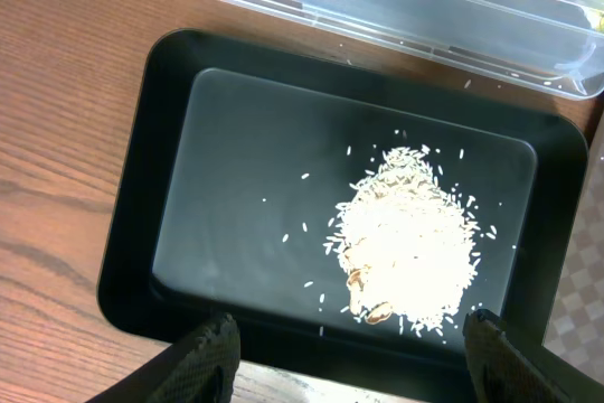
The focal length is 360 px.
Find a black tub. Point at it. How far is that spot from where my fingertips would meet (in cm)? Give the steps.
Where the fingertips would meet: pixel (344, 330), depth ≈ 9.5 cm
Black tub: pixel (254, 112), depth ≈ 25.2 cm
Forward = object depth - fingertip depth = 25.2 - 9.5 = 15.7 cm
Right of the fingertips ≈ -6.4 cm
Down from the fingertips ≈ -9.6 cm
Total distance = sqrt(forward^2 + right^2 + down^2) = sqrt(15.7^2 + (-6.4)^2 + (-9.6)^2) = 19.5 cm
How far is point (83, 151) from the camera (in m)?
0.256
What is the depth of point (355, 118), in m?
0.252
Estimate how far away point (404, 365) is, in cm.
24.8
